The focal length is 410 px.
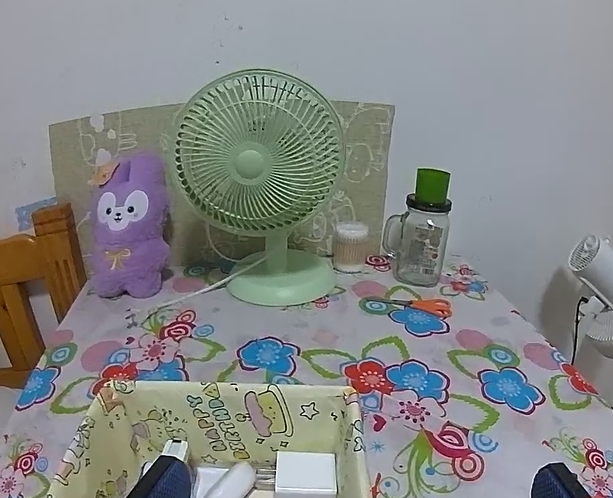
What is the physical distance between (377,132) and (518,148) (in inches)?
11.73

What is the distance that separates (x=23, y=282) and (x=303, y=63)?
25.38 inches

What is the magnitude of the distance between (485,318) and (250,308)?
0.346m

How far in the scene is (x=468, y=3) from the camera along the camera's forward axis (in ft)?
2.035

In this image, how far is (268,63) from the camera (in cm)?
63.6

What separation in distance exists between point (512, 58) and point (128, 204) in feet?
2.376

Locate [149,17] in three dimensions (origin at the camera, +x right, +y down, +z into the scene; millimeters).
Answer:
(-263, -396, 570)

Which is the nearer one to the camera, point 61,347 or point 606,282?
point 61,347

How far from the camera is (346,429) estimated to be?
10.16 inches

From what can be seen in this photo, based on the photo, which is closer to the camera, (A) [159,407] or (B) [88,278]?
(A) [159,407]

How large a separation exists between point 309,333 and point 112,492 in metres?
0.326

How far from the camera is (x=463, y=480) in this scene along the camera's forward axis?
29.8 cm

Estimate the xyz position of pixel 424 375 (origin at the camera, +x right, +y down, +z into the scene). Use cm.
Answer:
(13.5, 14.3, 44.1)

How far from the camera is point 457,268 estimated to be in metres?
0.734

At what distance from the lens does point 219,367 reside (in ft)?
1.488

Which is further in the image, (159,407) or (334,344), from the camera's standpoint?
(334,344)

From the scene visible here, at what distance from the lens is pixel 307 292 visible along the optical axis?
61.0 centimetres

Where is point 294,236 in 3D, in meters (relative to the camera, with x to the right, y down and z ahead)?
(-0.022, -0.023, 0.754)

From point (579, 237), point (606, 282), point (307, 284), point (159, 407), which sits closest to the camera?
point (159, 407)

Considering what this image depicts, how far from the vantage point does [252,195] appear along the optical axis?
0.496m

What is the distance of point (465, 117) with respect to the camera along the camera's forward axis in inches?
27.93

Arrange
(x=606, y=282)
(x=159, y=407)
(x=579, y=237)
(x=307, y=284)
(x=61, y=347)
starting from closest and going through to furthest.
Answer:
(x=159, y=407) < (x=61, y=347) < (x=307, y=284) < (x=606, y=282) < (x=579, y=237)
